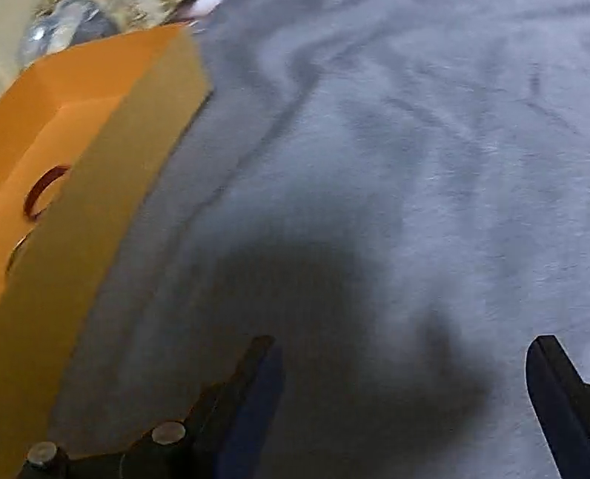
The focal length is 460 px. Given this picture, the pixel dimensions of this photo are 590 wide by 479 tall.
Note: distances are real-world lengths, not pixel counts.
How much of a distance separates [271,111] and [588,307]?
235 millimetres

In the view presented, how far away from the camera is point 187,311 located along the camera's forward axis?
223 millimetres

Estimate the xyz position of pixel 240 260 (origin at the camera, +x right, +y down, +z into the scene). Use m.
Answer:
(-0.028, 0.011, 0.233)

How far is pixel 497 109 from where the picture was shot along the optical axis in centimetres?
26.6

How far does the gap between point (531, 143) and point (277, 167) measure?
0.15m

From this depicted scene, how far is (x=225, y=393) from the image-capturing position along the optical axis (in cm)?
9.5

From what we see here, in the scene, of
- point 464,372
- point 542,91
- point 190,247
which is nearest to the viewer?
point 464,372

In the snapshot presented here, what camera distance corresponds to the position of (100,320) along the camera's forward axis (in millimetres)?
236

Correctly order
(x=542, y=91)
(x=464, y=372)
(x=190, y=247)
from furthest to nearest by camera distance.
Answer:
(x=542, y=91) > (x=190, y=247) > (x=464, y=372)

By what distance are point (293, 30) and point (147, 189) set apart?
0.20 meters

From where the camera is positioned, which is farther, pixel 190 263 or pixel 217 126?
pixel 217 126

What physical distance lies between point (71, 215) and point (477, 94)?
0.865ft

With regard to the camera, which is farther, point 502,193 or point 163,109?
point 163,109

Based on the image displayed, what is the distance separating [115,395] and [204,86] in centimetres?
22.7

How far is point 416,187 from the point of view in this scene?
9.50 inches

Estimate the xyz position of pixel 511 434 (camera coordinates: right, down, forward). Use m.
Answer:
(0.083, 0.080, 0.155)

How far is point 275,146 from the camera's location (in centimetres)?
27.4

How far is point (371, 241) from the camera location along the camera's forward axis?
0.23m

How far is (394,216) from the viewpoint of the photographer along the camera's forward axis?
9.16 inches

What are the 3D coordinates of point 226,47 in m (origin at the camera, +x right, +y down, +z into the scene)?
(-0.067, -0.168, 0.379)

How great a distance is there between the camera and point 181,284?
232 millimetres

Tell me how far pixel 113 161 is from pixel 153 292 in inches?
3.17
